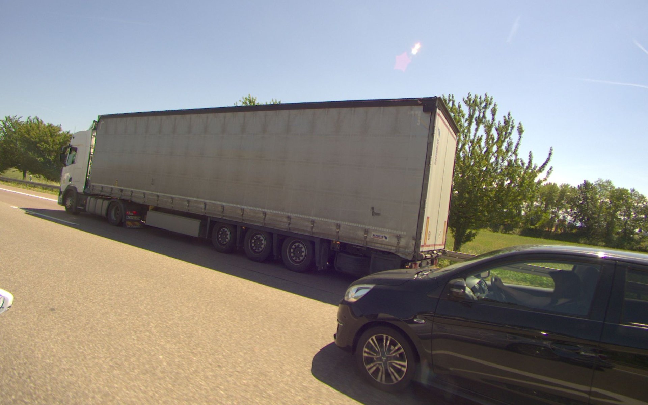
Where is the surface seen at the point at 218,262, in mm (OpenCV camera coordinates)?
(-2634, 1188, 8166)

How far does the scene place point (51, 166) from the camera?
42563 mm

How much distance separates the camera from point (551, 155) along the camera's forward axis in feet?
51.8

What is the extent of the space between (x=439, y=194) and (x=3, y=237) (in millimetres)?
9687

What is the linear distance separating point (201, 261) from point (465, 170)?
20.2 feet

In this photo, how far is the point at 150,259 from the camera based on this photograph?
730 cm

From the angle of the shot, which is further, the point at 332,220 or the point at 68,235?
the point at 68,235

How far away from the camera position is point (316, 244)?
7.84m

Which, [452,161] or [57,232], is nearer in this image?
[452,161]

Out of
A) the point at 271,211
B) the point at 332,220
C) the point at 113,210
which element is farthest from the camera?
the point at 113,210

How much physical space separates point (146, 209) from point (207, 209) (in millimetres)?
3660

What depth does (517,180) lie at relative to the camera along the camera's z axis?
16012 mm

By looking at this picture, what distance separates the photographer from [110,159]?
503 inches

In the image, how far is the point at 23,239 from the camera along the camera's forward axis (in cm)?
770

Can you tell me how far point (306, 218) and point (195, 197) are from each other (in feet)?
13.6

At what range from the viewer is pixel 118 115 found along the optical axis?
41.3 ft

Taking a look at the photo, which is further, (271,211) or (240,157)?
(240,157)

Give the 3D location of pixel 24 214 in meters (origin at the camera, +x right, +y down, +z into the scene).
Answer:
(-11.31, 0.11, 12.49)

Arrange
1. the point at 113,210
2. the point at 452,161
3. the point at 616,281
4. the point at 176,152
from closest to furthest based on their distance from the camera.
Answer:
the point at 616,281, the point at 452,161, the point at 176,152, the point at 113,210

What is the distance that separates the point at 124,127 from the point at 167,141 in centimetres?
279

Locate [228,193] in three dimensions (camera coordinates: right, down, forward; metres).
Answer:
(-2.71, -0.49, 9.35)

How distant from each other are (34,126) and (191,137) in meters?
46.8

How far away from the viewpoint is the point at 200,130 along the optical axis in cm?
1017
